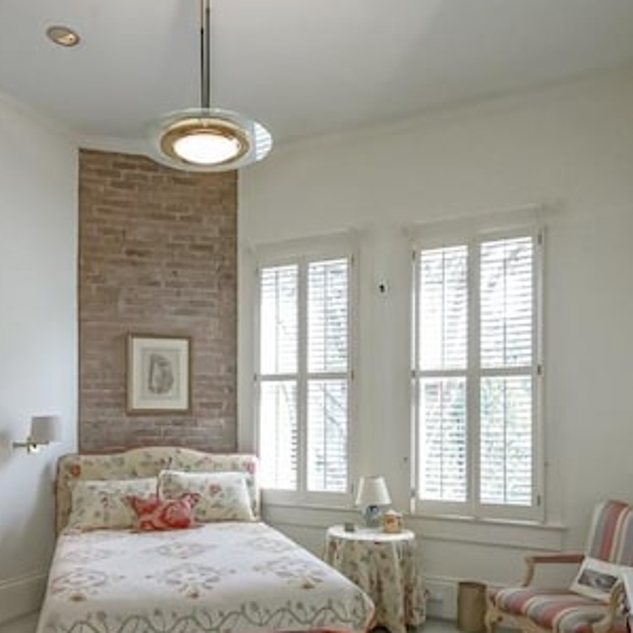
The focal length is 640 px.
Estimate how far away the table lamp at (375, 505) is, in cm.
427.7
